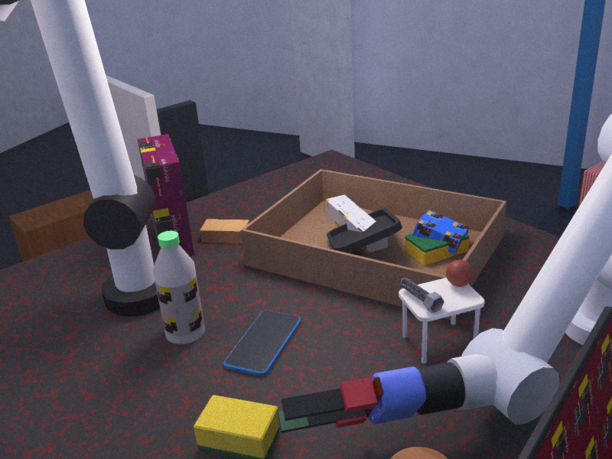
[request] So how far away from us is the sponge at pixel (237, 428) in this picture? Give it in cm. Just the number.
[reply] 82.7
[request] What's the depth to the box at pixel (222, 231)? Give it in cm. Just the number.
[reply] 131.4
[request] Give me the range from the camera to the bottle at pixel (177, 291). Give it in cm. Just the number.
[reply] 100.3
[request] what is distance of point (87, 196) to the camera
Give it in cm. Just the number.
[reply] 280.8
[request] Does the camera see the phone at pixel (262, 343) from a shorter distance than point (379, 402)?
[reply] no
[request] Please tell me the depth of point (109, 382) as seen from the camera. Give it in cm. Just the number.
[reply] 97.9
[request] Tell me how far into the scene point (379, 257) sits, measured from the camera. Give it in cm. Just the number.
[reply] 123.8
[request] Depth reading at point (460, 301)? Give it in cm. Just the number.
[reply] 96.0
